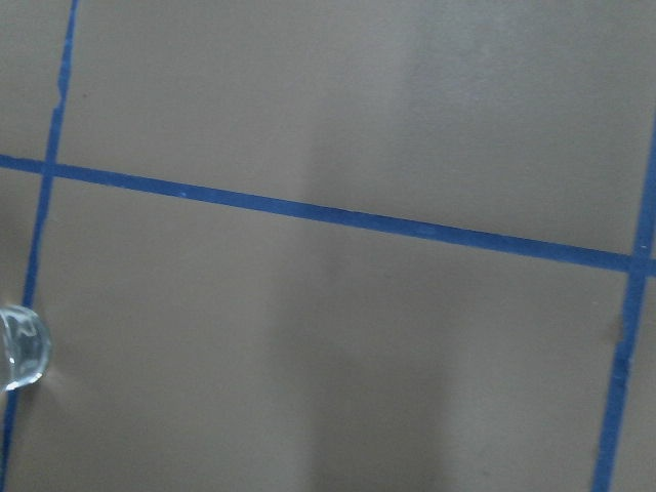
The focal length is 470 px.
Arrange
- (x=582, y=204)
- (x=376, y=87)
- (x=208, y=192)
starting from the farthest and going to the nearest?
1. (x=208, y=192)
2. (x=376, y=87)
3. (x=582, y=204)

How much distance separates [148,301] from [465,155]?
0.237 meters

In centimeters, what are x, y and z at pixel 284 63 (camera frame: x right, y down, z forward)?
(-3.0, -12.1, 31.7)

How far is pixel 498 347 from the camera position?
286 millimetres

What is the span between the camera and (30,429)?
354 millimetres

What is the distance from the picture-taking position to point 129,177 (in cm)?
34.0

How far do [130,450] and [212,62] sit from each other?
0.279m

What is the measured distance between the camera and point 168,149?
33.4cm

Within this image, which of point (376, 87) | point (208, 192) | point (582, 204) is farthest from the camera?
point (208, 192)

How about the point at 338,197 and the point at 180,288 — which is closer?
the point at 338,197

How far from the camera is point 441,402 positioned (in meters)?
0.292

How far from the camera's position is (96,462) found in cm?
34.2

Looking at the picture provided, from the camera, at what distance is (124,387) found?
0.338 metres

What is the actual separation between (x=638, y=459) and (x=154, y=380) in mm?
307

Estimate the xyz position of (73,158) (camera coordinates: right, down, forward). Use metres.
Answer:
(-0.189, -0.064, 0.350)

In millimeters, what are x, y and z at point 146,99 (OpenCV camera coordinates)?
(-131, -103, 338)

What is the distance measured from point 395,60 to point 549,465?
0.264 m

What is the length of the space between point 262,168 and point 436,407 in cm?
19.0

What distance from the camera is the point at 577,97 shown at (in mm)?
278

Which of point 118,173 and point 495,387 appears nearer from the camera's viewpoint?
point 495,387

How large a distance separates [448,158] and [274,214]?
0.118 metres

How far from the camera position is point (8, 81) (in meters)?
0.364
